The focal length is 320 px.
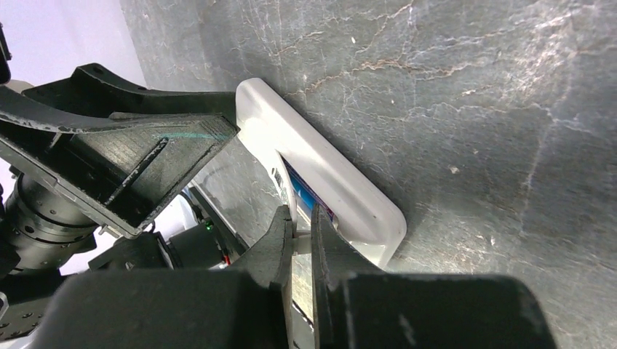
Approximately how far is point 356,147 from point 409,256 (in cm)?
5.6

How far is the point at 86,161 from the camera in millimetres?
172

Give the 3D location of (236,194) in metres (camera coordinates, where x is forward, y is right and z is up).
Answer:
(0.328, -0.073, -0.020)

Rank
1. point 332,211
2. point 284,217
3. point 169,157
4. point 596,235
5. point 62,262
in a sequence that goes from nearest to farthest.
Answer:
point 596,235, point 284,217, point 332,211, point 169,157, point 62,262

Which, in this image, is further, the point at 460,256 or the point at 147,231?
the point at 147,231

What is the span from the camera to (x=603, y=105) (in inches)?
2.82

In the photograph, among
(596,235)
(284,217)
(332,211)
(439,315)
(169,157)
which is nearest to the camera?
(439,315)

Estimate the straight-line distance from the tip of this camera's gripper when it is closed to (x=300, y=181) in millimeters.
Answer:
17

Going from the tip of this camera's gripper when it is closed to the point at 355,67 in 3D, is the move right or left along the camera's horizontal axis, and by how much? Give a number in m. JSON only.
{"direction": "right", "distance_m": 0.021}

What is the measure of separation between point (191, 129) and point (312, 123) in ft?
0.21

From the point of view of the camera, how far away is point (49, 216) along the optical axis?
198 mm

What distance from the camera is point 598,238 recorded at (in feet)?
0.27

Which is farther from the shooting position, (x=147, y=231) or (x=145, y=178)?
(x=147, y=231)

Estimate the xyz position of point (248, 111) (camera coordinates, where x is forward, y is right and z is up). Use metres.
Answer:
(0.185, -0.034, 0.037)

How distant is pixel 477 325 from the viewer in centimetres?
3.0

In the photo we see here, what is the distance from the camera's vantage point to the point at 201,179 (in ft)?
1.43

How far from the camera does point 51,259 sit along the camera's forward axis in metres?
0.23

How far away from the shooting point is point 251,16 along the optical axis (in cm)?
17.7

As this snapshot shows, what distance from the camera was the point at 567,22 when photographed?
7.1 centimetres

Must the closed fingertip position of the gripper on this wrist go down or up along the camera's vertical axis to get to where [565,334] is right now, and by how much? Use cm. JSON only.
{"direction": "down", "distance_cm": 3.3}

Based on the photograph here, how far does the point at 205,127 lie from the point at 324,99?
0.06 meters

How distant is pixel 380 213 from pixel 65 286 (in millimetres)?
115

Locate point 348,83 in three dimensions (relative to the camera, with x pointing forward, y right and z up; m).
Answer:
(0.135, 0.018, 0.039)

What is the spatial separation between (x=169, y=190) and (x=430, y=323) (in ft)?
0.57

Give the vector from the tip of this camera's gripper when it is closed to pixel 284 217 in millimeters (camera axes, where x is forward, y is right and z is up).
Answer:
(-25, -8, 1)

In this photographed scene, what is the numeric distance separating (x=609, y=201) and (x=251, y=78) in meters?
0.17

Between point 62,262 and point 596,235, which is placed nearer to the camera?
point 596,235
